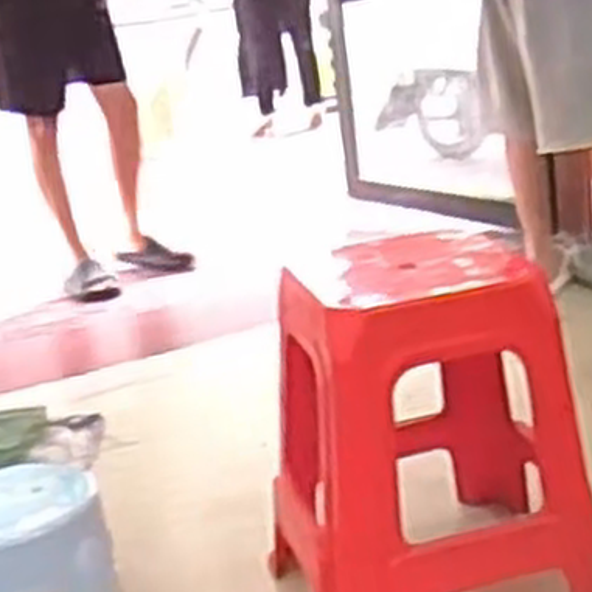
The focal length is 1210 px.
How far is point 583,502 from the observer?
5.361 feet

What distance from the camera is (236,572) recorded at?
1968 millimetres

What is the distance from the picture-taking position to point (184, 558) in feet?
6.683

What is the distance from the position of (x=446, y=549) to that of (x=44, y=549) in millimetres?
571

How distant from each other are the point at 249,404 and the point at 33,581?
82.3 centimetres

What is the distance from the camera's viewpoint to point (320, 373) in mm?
1552

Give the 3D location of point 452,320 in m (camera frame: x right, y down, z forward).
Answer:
(0.198, 0.031, 1.525)

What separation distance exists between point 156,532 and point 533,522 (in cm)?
77.6

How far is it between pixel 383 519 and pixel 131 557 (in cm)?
66.8

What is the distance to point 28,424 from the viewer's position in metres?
2.530

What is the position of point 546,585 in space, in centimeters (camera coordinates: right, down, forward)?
(34.0, 39.1, 164.8)

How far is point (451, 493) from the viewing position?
2027 millimetres

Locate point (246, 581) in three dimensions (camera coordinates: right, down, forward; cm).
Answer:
(-7.7, 44.9, 194.5)

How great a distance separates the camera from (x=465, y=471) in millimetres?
2002

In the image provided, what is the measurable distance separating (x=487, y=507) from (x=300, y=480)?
0.386 m

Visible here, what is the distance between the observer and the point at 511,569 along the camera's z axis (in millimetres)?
1623

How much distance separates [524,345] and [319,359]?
0.885 feet

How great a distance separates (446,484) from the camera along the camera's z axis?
2027mm
